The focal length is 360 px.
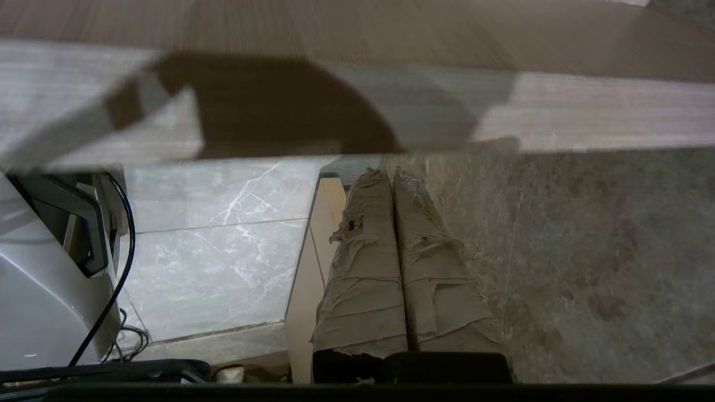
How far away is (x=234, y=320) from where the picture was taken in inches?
46.45

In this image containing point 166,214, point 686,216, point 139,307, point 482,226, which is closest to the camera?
point 686,216

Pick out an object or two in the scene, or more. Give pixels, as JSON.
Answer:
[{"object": "black cable", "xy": [133, 237]}, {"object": "wood panel", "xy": [586, 111]}]

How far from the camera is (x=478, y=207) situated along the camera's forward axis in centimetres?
49.4

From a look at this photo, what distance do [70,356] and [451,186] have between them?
0.615 m

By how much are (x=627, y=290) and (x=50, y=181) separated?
56.4 cm

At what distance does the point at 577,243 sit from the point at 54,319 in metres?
0.633

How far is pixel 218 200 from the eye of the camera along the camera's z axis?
80.2cm

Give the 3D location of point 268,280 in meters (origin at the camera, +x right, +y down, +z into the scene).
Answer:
(-0.273, 0.235, 1.071)

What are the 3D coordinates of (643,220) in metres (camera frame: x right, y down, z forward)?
(0.226, 0.015, 0.284)

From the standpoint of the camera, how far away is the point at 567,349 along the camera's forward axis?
0.365 metres

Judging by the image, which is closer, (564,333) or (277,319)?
(564,333)

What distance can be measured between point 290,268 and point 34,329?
635mm

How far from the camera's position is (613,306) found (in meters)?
0.313

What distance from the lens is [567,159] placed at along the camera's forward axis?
348 mm

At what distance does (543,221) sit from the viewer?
1.265 ft

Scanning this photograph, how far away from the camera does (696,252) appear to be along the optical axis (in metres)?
0.251

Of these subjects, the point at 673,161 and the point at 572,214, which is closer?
the point at 673,161
